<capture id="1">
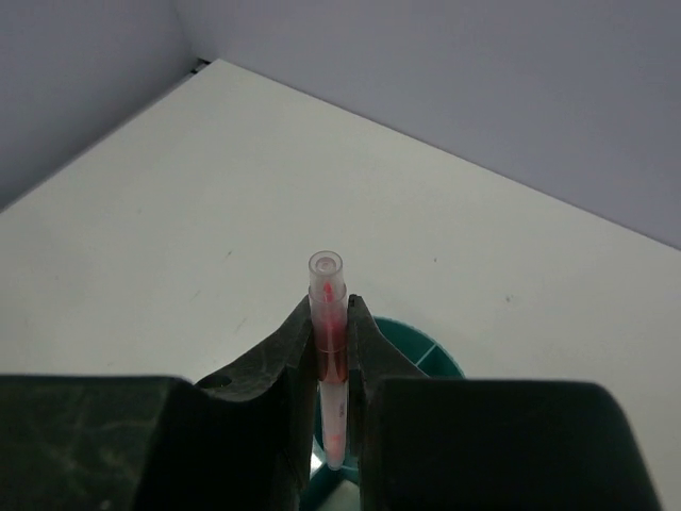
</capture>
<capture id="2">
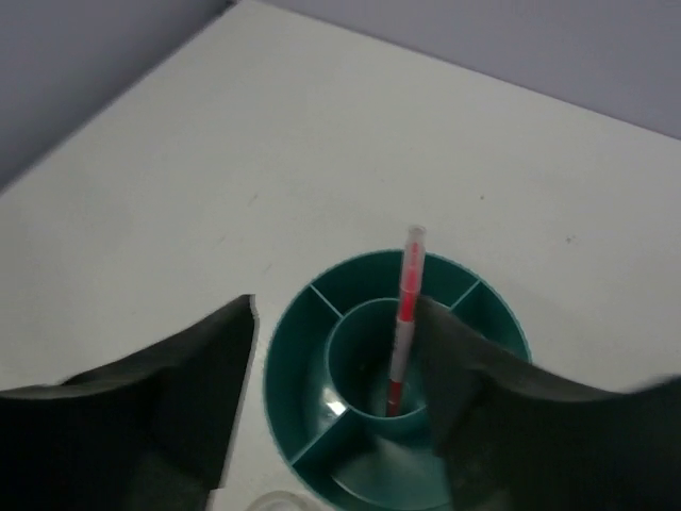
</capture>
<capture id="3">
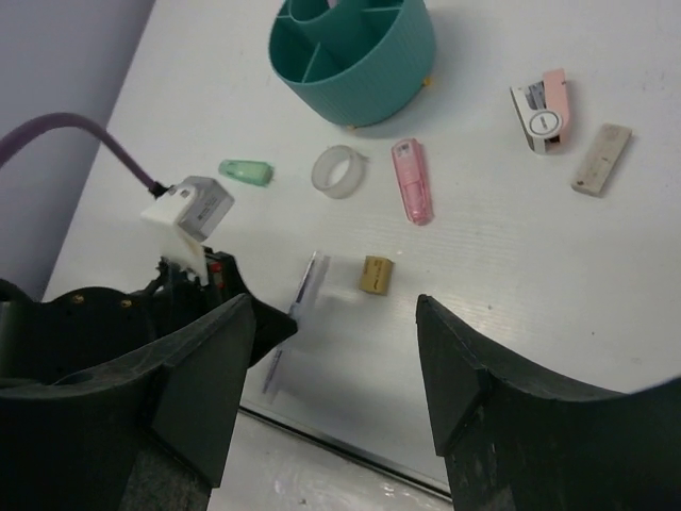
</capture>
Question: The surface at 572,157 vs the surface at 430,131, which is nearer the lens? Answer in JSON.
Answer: {"result": "surface at 572,157"}

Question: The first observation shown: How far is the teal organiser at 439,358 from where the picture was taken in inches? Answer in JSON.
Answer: {"result_in": 11.5}

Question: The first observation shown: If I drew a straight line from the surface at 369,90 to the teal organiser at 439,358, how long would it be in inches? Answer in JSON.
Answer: {"result_in": 14.6}

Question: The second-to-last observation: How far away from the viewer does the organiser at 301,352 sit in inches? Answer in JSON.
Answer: {"result_in": 11.0}

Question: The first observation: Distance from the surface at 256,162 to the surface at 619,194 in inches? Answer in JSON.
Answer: {"result_in": 16.5}

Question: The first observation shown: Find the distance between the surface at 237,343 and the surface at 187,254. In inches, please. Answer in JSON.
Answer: {"result_in": 5.1}

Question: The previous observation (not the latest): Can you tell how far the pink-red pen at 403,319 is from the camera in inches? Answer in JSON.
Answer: {"result_in": 8.4}

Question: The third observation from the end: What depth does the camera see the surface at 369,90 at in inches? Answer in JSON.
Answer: {"result_in": 20.8}

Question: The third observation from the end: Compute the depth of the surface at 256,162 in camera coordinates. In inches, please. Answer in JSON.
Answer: {"result_in": 21.3}

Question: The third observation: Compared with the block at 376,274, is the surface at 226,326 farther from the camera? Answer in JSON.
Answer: {"result": false}

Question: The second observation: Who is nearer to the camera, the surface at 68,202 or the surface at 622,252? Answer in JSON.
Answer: {"result": "surface at 622,252"}

